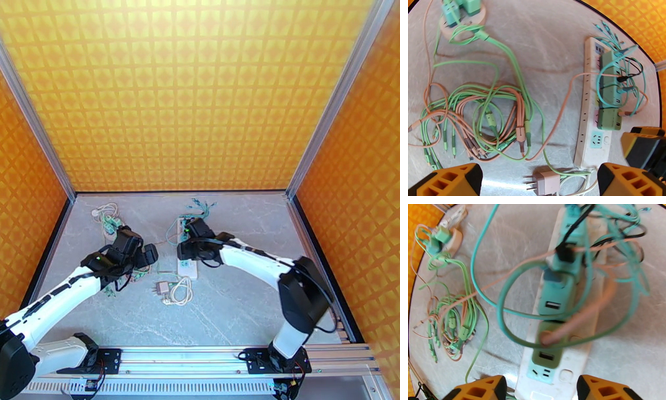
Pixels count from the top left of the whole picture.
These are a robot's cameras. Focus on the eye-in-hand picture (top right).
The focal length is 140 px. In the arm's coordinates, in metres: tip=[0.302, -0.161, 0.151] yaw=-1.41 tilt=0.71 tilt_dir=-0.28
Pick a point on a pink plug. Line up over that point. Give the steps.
Pink plug: at (546, 182)
Going straight down, the gripper lands at: (510, 144)
Offset right in the image ≈ 0.056 m
Offset up in the image ≈ -0.068 m
Image right, in the arm's axes = (cos(yaw), sin(yaw)) = (cos(-1.41), sin(-1.41)) = (0.160, -0.987)
Image up, in the arm's axes = (-sin(yaw), cos(yaw)) = (0.987, 0.160)
Move = offset right × image right + offset up × image up = 0.056 × (0.160, -0.987) + (-0.068) × (0.987, 0.160) = (-0.058, -0.066) m
Goal = tip + move = (0.302, -0.161) + (-0.058, -0.066) = (0.244, -0.227) m
Length of the move = √((-0.058)² + (-0.066)²) = 0.088 m
Lined up before the move (within 0.02 m)? 0.088 ≥ 0.02, so no
